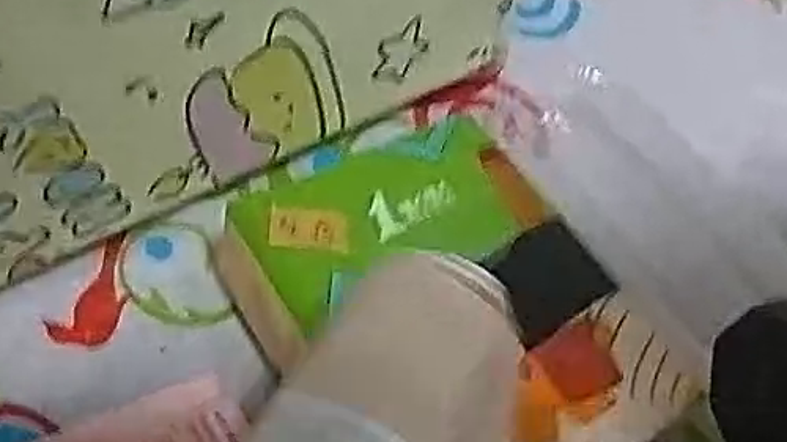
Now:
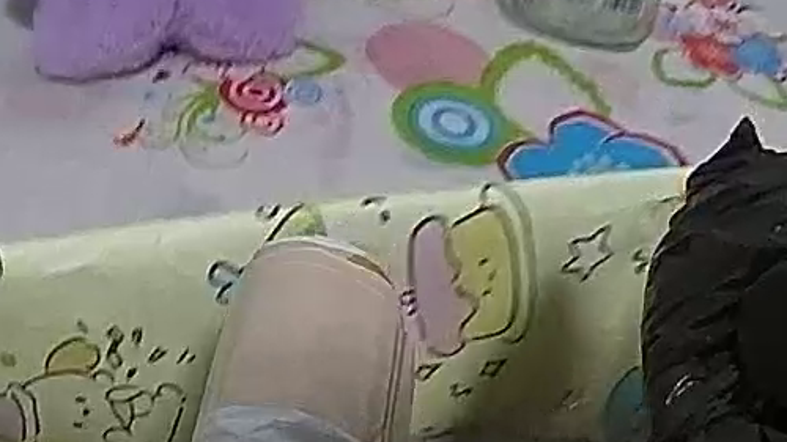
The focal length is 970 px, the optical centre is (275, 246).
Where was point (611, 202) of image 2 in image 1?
out of view
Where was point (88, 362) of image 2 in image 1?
out of view
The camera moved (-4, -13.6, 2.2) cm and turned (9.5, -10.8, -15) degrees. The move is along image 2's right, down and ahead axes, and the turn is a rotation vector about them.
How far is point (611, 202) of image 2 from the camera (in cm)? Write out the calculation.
Same point in image 1: out of view, so can't triangulate
Estimated depth ≈ 21.4 cm
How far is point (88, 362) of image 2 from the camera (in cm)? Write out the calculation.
Same point in image 1: out of view, so can't triangulate
Estimated depth ≈ 20.2 cm
